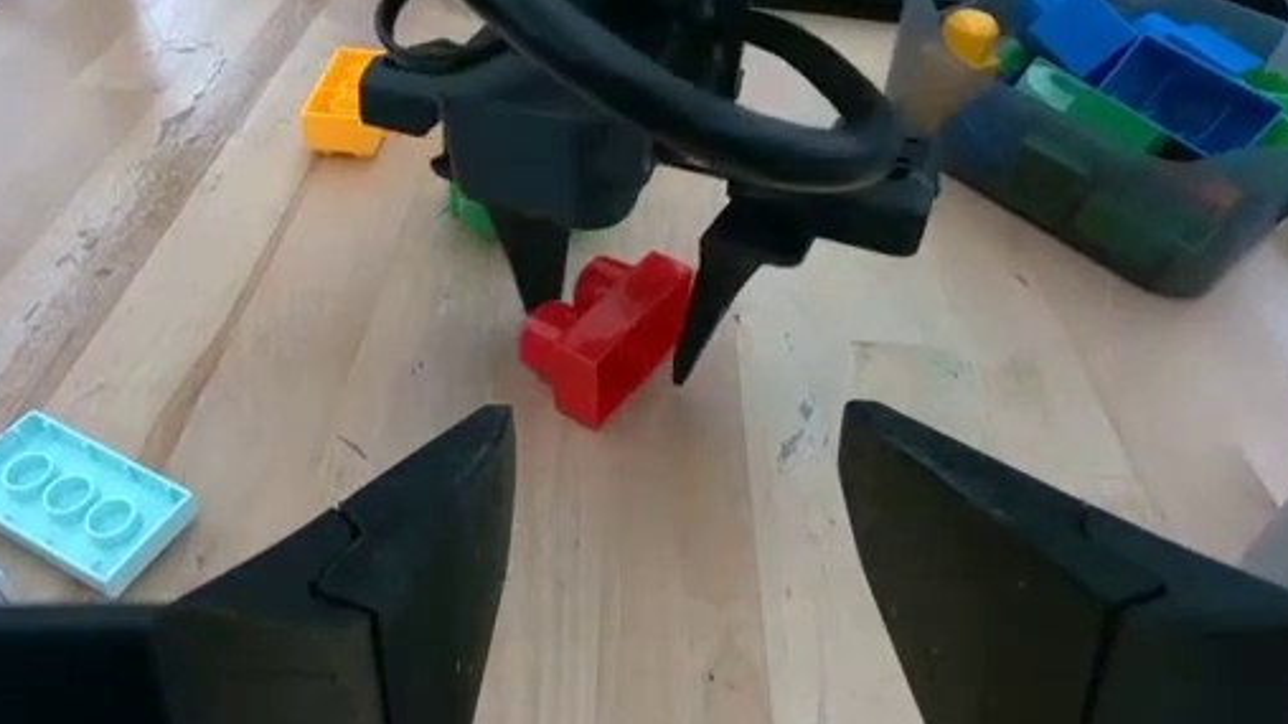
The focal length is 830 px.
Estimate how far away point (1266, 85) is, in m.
0.389
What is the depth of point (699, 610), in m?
0.238
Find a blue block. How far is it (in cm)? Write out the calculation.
Pixel: (46, 483)
Edges: (36, 550), (101, 444)
Span in the image = √((101 - 36)² + (550 - 444)²) = 124 px
Physical span ≈ 3.4 cm
Depth = focal length · physical span / span in the image = 830 · 3.4 / 124 = 22.8 cm
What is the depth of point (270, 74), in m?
0.432
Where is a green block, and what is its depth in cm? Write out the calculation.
Pixel: (1045, 82)
Edges: (1027, 71), (1157, 146)
Span in the image = √((1157 - 1027)² + (146 - 71)²) = 150 px
Physical span ≈ 6.5 cm
Depth = focal length · physical span / span in the image = 830 · 6.5 / 150 = 36.0 cm
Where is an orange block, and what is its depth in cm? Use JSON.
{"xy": [328, 120], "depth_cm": 36.9}
